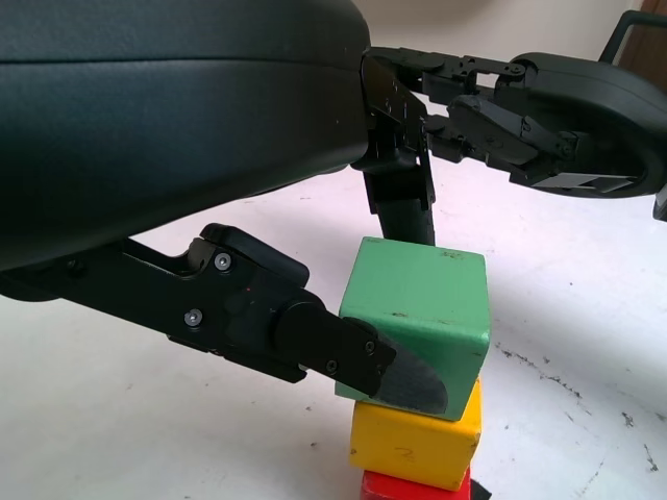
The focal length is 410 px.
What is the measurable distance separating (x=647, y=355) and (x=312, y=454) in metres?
0.240

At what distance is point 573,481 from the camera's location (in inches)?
8.51

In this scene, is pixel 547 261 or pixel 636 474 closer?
pixel 636 474

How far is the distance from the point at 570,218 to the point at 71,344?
433mm

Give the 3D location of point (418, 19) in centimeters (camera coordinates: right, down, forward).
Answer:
(12.7, -33.6, 60.1)

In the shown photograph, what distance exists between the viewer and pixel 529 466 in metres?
0.221

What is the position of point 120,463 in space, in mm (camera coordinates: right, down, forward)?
(-109, 112, 208)

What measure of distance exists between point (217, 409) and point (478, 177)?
35.0 centimetres

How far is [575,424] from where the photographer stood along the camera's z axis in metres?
0.240

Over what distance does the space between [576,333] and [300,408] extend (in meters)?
0.204

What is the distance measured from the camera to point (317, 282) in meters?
0.297

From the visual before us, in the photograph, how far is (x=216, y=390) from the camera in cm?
24.1

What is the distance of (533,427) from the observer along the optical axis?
0.237 meters

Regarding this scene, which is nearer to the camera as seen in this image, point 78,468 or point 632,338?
point 78,468

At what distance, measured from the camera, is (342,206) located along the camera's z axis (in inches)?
14.13

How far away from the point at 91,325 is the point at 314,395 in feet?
0.498

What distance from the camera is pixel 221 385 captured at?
0.243 metres

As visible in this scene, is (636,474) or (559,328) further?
(559,328)

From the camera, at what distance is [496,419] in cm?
23.9

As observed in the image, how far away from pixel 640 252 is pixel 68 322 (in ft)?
1.525

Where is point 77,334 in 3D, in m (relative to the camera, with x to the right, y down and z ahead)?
(-0.162, 0.057, 0.258)
